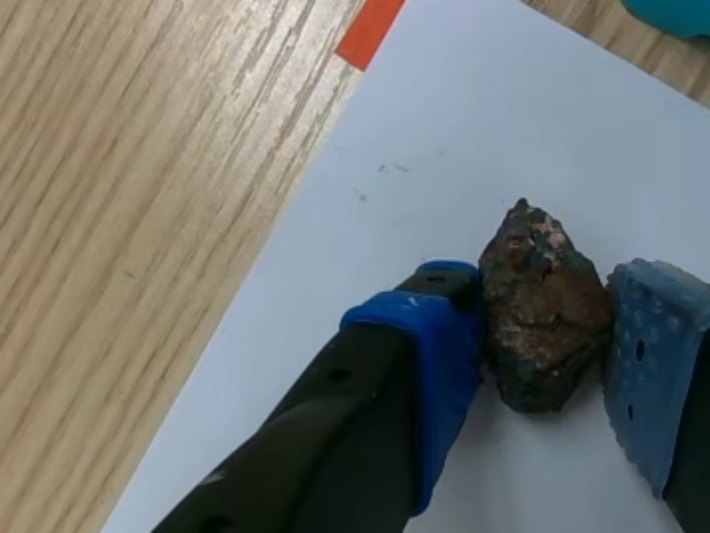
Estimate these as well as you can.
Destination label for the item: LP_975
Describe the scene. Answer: Two dark gripper fingers with blue tips are closed around a rough, dark brown lump. Below is a white sheet on a light wood-grain surface, with a strip of orange-red at the sheet's edge. Part of a teal object shows in the top right corner.
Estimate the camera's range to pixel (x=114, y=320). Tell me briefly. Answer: About 126 millimetres from the camera.
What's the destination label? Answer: LP_975
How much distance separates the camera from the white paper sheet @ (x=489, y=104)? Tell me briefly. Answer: Approximately 118 millimetres.
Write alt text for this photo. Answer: A robot gripper with blue fingertips holds a small brown rock-like lump over white paper.
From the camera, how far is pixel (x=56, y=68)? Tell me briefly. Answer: Depth: 131 millimetres.
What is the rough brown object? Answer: A rock-like lump
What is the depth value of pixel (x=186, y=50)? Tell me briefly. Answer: Roughly 128 millimetres from the viewpoint.
